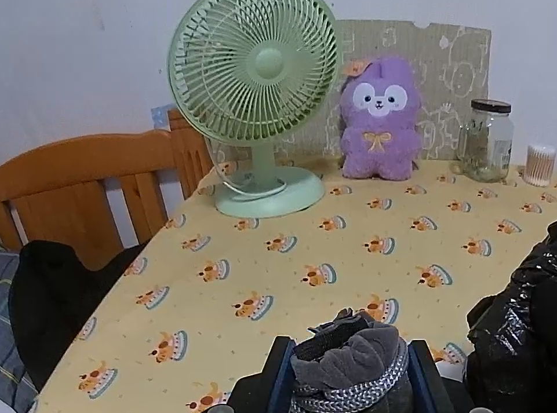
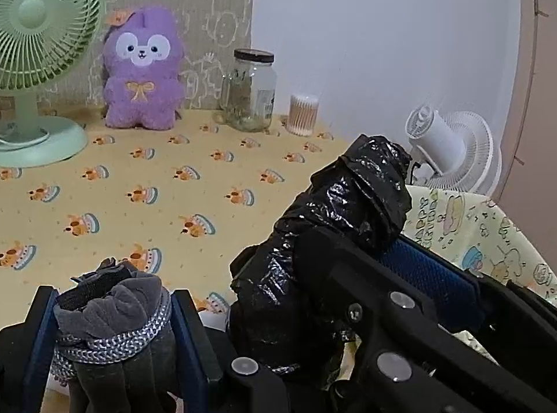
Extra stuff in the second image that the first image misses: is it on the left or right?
Right.
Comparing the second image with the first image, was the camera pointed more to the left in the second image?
No.
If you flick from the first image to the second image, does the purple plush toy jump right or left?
Left.
